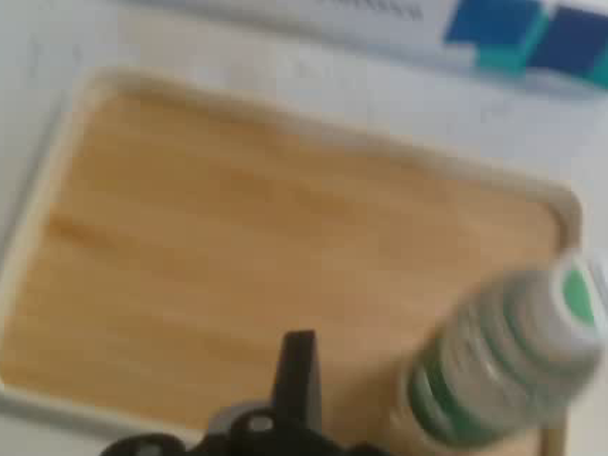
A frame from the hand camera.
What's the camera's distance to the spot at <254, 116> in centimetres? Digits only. 50.8
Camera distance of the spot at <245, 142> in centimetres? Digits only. 50.2
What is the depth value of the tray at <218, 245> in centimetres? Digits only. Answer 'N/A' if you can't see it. 47.7
